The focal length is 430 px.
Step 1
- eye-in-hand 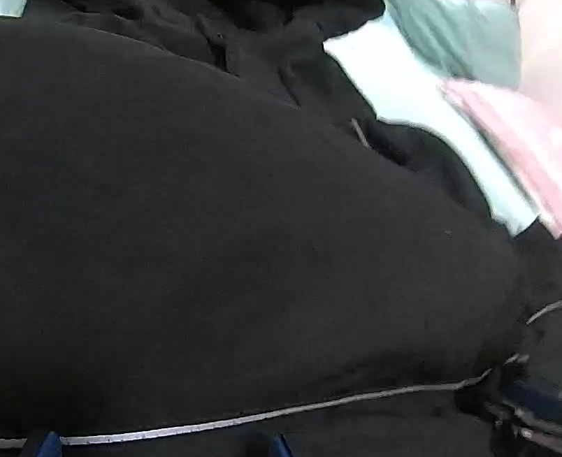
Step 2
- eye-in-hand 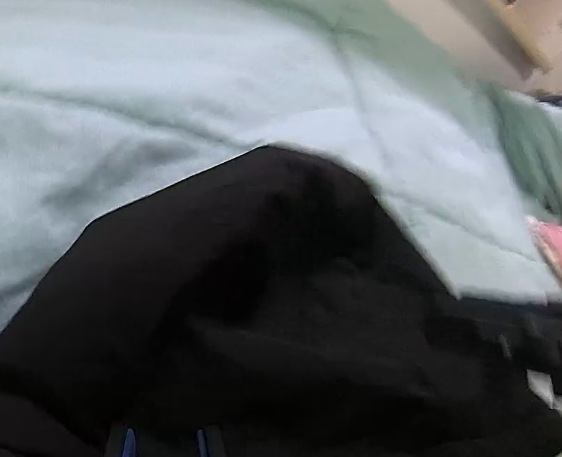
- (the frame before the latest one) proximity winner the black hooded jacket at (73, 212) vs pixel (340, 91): black hooded jacket at (73, 212)
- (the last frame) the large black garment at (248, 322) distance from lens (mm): 161
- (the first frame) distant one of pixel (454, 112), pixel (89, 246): pixel (454, 112)
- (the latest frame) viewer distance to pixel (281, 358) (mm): 142
